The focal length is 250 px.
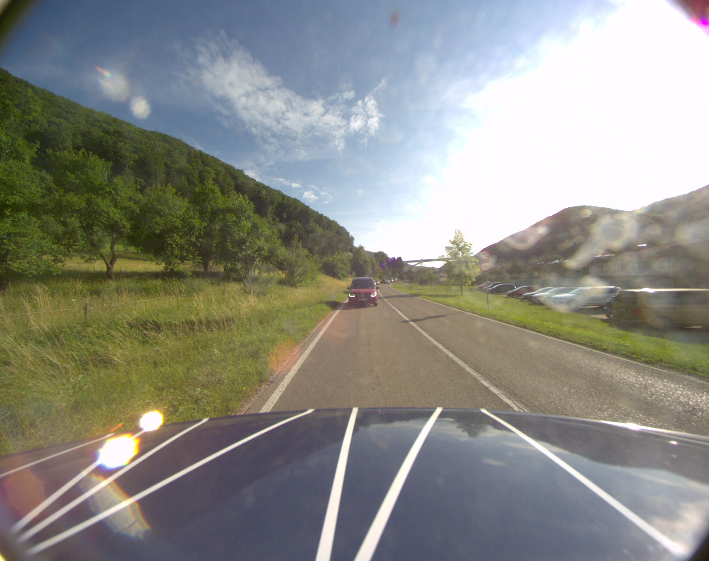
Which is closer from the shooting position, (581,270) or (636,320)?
(636,320)

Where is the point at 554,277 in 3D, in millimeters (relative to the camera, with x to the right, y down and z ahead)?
(42000, -1328, 52655)

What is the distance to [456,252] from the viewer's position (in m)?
29.4

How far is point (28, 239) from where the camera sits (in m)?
9.37

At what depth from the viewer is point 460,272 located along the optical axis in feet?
94.2

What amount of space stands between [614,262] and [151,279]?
59.2 metres

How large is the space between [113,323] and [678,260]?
137ft

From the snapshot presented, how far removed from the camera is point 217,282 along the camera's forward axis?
20.0 meters

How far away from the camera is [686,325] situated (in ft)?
37.0

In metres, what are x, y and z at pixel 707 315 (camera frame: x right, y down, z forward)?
(15.64, 1.43, 11.08)

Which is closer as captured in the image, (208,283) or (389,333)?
(389,333)

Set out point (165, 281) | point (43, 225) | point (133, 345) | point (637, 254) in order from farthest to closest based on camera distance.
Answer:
point (637, 254) → point (165, 281) → point (43, 225) → point (133, 345)

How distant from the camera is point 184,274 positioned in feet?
52.1

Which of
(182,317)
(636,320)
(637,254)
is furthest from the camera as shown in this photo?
(637,254)

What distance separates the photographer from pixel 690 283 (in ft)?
76.9

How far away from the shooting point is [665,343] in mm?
9923

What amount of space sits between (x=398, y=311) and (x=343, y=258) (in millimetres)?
43927

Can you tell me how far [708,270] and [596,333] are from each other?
25592 mm

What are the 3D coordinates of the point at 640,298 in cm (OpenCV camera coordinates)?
(1360, 74, 1189)

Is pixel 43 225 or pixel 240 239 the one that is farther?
pixel 240 239

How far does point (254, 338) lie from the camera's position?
6.94 m

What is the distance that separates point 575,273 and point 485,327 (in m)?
51.8

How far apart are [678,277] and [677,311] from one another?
813 inches
